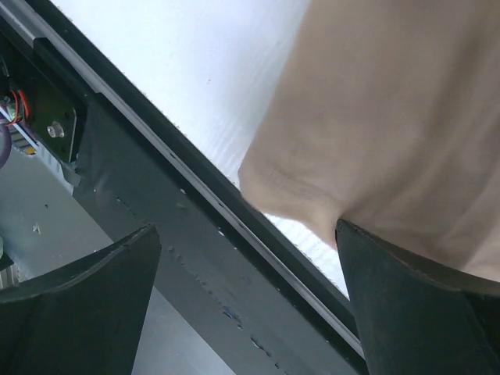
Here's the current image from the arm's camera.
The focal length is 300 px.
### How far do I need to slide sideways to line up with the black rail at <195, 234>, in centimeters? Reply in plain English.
The left-right offset of the black rail at <195, 234> with respect to the end effector is 4 centimeters to the left.

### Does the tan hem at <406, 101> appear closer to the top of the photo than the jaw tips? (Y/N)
Y.

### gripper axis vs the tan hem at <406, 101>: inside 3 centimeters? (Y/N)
N

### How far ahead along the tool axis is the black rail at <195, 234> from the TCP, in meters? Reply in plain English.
Ignoring sideways offset, the black rail at <195, 234> is ahead of the fingertips along the gripper's pointing direction by 0.04 meters.

